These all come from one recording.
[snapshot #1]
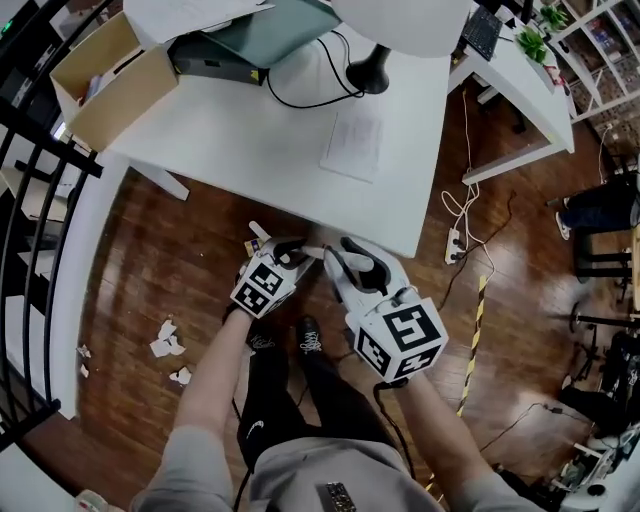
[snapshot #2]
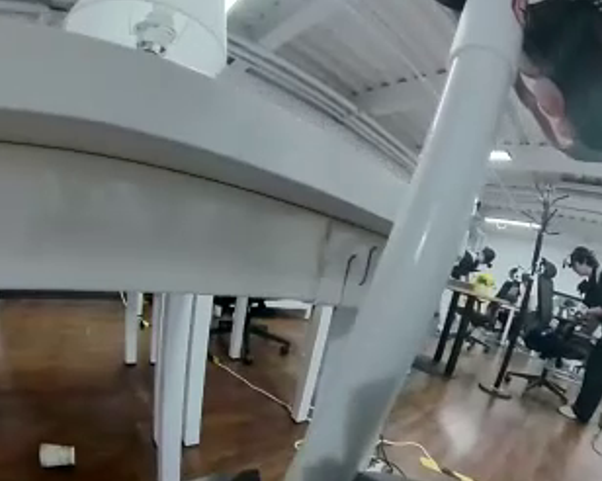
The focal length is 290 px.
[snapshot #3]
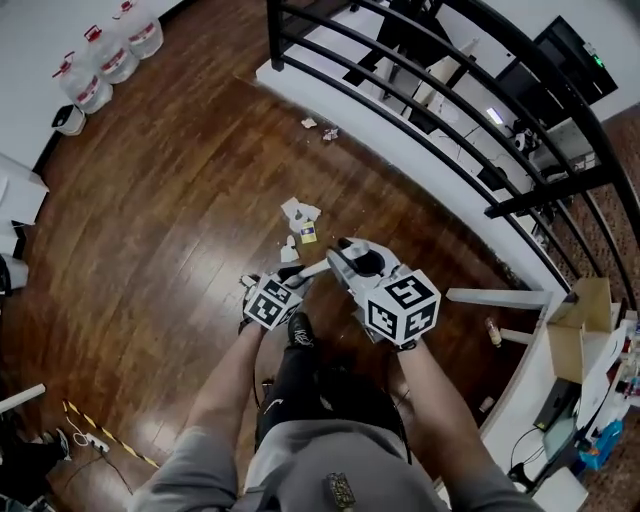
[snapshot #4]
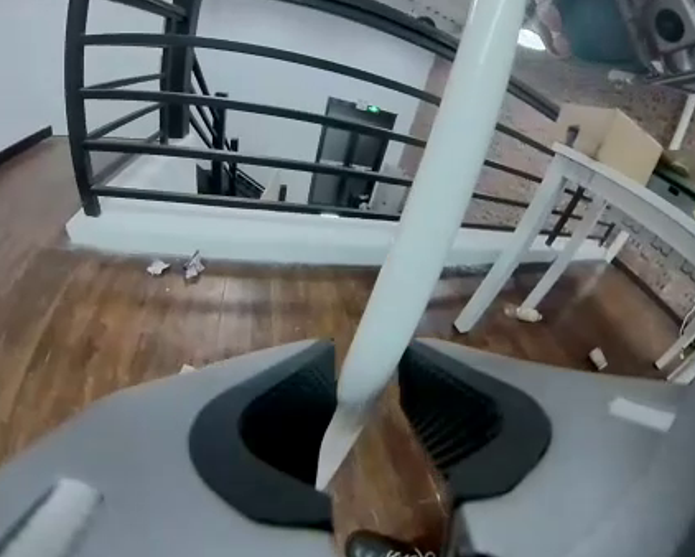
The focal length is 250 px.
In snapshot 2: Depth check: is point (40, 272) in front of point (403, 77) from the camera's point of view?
Yes.

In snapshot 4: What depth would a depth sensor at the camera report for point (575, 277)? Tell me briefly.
Close to 1.606 metres.

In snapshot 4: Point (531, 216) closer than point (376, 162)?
Yes.

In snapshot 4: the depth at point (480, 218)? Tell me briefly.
Around 4.140 metres.

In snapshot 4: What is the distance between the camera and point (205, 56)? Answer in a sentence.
Point (205, 56) sits about 3.361 metres away.

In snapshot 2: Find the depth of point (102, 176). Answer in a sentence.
It's about 0.086 metres away.

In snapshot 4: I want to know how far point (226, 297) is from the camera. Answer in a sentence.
It's 0.845 metres away.

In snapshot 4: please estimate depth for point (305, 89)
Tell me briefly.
Roughly 4.442 metres from the viewpoint.

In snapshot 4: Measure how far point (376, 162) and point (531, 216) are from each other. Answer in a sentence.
It comes to 6.640 metres.

